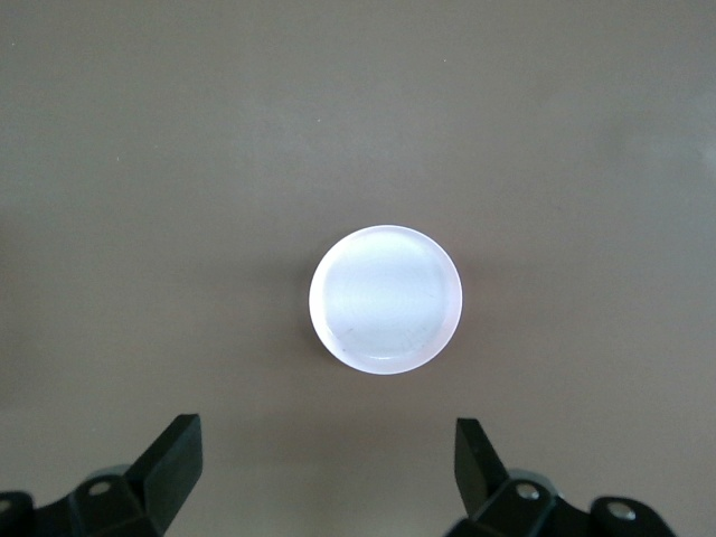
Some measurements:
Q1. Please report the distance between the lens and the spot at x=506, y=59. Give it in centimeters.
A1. 49.1 cm

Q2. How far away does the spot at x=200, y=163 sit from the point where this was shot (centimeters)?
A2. 50.5 cm

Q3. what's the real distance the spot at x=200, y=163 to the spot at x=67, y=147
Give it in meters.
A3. 0.155 m

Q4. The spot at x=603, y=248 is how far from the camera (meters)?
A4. 0.532 m

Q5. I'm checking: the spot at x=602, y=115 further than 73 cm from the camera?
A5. no

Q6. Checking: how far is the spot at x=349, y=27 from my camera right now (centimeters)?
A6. 48.2 cm

